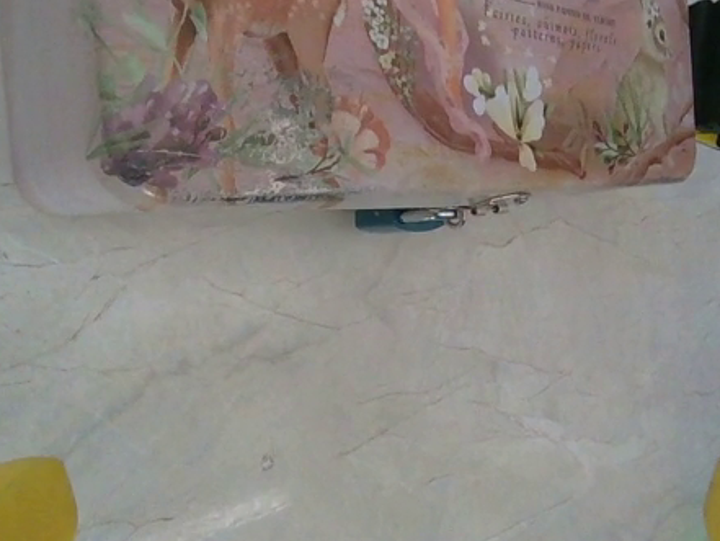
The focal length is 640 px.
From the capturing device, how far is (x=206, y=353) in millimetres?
220

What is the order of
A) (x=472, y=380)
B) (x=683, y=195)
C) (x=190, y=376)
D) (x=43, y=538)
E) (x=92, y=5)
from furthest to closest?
(x=683, y=195)
(x=472, y=380)
(x=190, y=376)
(x=92, y=5)
(x=43, y=538)

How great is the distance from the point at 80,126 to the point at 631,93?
0.630 ft

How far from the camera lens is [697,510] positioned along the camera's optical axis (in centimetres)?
45.5

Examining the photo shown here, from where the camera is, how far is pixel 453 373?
0.294m

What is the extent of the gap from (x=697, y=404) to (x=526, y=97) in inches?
14.12

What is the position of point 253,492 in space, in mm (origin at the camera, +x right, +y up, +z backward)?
(-37, -79, -231)

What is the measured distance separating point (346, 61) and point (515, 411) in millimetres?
227

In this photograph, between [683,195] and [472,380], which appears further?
[683,195]

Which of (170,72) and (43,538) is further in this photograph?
(170,72)

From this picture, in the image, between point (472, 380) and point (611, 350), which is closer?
point (472, 380)

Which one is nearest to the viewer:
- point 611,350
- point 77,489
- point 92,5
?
point 92,5

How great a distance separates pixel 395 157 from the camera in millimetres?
157

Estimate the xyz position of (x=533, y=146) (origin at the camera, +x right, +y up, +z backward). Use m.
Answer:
(0.053, 0.038, -0.193)

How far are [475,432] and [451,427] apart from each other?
0.017 meters

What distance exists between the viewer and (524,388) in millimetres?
328

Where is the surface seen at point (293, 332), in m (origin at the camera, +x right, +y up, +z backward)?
(-0.025, -0.023, -0.241)

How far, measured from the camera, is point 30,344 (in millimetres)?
186

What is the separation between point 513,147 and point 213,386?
0.414 ft

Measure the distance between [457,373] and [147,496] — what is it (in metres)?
0.145

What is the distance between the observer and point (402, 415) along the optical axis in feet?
0.903

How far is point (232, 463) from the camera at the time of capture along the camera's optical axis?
0.741 feet

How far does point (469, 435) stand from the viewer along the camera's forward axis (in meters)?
0.302
